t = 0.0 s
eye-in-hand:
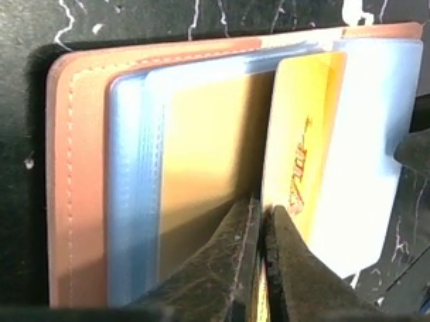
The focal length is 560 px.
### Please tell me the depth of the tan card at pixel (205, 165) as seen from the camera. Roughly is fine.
14 cm.

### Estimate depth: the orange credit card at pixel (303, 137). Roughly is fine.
Maybe 17 cm.

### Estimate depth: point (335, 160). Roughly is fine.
That's 19 cm.

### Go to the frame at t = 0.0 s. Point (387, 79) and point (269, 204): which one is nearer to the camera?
I'd say point (269, 204).

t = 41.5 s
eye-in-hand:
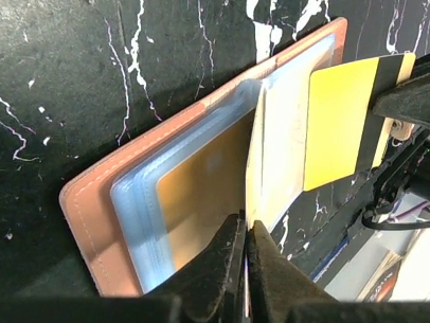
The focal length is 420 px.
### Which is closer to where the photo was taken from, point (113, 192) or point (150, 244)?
It's point (113, 192).

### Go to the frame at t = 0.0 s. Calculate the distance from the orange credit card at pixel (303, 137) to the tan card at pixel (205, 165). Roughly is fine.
Best guess: 4 cm.

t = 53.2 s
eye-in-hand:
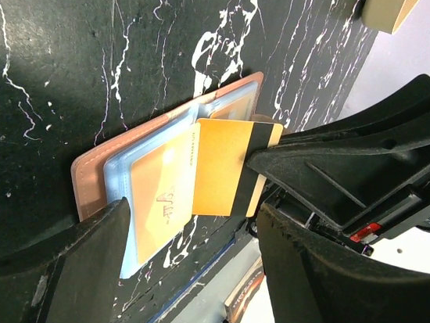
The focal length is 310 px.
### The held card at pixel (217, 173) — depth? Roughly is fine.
It's roughly 21 cm from the lens.

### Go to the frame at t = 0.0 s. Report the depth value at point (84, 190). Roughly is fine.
Estimated at 12 cm.

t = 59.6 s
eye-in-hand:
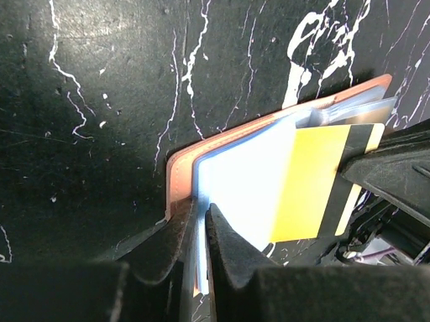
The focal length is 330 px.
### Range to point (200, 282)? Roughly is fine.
Looks like 18 cm.

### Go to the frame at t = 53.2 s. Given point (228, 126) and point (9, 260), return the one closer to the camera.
Point (9, 260), I think.

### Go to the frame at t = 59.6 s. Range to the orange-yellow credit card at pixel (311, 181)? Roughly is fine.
It's 18 cm away.

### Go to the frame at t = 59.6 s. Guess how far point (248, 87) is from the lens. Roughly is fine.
It's 13 cm away.

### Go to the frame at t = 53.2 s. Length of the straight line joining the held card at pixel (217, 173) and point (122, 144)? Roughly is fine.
Straight line: 8 cm.

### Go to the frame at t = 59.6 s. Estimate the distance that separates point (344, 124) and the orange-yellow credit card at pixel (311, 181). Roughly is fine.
Estimated: 4 cm.

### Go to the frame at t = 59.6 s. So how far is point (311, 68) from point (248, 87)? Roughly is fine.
Estimated: 4 cm.

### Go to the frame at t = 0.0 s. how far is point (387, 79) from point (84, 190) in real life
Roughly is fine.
12 cm

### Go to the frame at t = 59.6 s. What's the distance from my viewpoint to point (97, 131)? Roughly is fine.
Roughly 10 cm.

